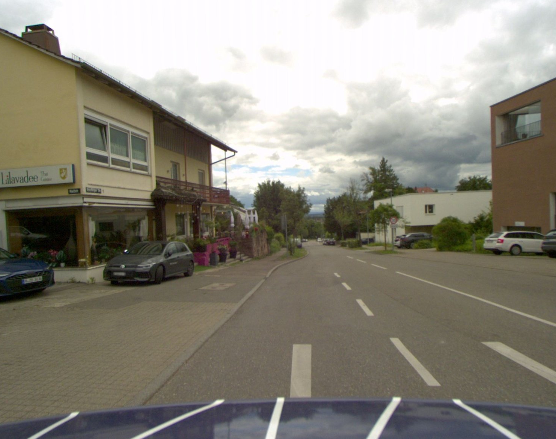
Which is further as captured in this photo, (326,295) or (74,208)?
(74,208)

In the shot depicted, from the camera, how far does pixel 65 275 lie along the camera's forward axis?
11.5 metres

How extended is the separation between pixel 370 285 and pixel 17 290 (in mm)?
9454

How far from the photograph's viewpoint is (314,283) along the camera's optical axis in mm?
11881

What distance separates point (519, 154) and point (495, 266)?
1375 cm

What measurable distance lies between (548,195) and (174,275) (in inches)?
954

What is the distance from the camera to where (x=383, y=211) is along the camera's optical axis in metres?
29.8

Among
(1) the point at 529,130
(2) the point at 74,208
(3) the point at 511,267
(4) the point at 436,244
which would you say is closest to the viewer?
(2) the point at 74,208

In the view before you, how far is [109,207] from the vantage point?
1266cm

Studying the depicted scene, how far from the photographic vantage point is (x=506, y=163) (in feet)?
85.0

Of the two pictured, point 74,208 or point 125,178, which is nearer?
point 74,208

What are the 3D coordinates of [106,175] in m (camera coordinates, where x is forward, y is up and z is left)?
(12.49, 1.57, 6.19)

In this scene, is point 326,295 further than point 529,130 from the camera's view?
No

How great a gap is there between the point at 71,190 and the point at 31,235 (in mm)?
5654

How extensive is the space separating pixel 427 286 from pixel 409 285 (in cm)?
51

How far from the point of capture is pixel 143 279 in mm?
10757

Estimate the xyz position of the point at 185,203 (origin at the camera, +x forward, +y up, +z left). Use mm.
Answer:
(17596, 794, 4734)

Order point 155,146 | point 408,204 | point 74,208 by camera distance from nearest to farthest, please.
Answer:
1. point 74,208
2. point 155,146
3. point 408,204

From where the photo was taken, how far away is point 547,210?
22734 mm

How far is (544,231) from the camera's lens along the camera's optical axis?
23.0 metres

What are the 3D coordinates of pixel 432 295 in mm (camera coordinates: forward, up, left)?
(8820, -1962, -4021)

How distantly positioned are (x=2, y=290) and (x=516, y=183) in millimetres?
29734

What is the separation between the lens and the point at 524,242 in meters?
19.7
